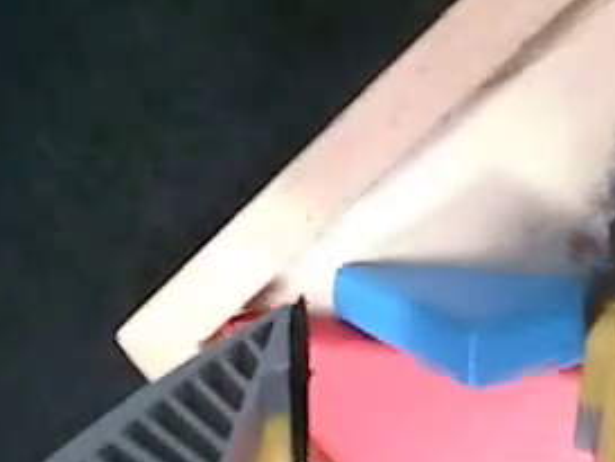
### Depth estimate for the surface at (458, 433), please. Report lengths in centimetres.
14.4 centimetres

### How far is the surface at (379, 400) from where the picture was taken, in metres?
0.146 metres

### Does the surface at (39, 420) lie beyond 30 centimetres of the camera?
no

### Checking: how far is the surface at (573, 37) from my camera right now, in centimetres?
12.6 centimetres

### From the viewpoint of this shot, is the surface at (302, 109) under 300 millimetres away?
yes

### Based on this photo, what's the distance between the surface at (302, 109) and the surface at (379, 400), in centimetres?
4.2 centimetres

